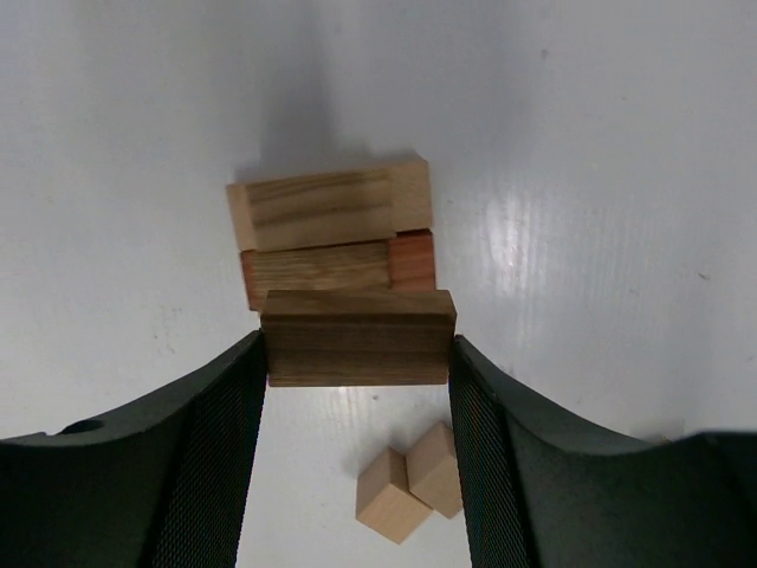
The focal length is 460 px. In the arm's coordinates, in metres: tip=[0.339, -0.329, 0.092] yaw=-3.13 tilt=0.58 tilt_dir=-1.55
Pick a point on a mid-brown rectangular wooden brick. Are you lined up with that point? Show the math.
Mid-brown rectangular wooden brick: pixel (348, 266)
Spot straight below the gripper: (358, 341)
Offset right in the image ≈ -0.007 m
Offset up in the image ≈ 0.012 m
Image right, in the arm's axes = (cos(yaw), sin(yaw)) = (cos(-3.13), sin(-3.13)) = (-1.000, -0.012)
Image up, in the arm's axes = (-sin(yaw), cos(yaw)) = (0.012, -1.000)
Move = offset right × image right + offset up × image up = -0.007 × (-1.000, -0.012) + 0.012 × (0.012, -1.000) = (0.007, -0.012) m
Goal = tip + move = (0.339, -0.329) + (0.007, -0.012) = (0.346, -0.341) m
Length of the move = √(0.007² + (-0.012)²) = 0.014 m
Lined up (within 0.02 m)? 0.014 < 0.02, so yes
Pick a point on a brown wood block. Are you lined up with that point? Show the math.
Brown wood block: pixel (387, 508)
Spot straight below the gripper: (358, 341)
Offset right in the image ≈ 0.011 m
Offset up in the image ≈ -0.116 m
Image right, in the arm's axes = (cos(yaw), sin(yaw)) = (cos(-3.13), sin(-3.13)) = (-1.000, -0.012)
Image up, in the arm's axes = (-sin(yaw), cos(yaw)) = (0.012, -1.000)
Move = offset right × image right + offset up × image up = 0.011 × (-1.000, -0.012) + (-0.116) × (0.012, -1.000) = (-0.012, 0.116) m
Goal = tip + move = (0.339, -0.329) + (-0.012, 0.116) = (0.327, -0.213) m
Length of the move = √((-0.012)² + 0.116²) = 0.117 m
Lined up (within 0.02 m)? 0.117 ≥ 0.02, so no
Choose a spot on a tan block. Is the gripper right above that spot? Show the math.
Tan block: pixel (432, 460)
Spot straight below the gripper: (358, 341)
Offset right in the image ≈ 0.033 m
Offset up in the image ≈ -0.092 m
Image right, in the arm's axes = (cos(yaw), sin(yaw)) = (cos(-3.13), sin(-3.13)) = (-1.000, -0.012)
Image up, in the arm's axes = (-sin(yaw), cos(yaw)) = (0.012, -1.000)
Move = offset right × image right + offset up × image up = 0.033 × (-1.000, -0.012) + (-0.092) × (0.012, -1.000) = (-0.034, 0.092) m
Goal = tip + move = (0.339, -0.329) + (-0.034, 0.092) = (0.305, -0.237) m
Length of the move = √((-0.034)² + 0.092²) = 0.098 m
Lined up (within 0.02 m)? 0.098 ≥ 0.02, so no
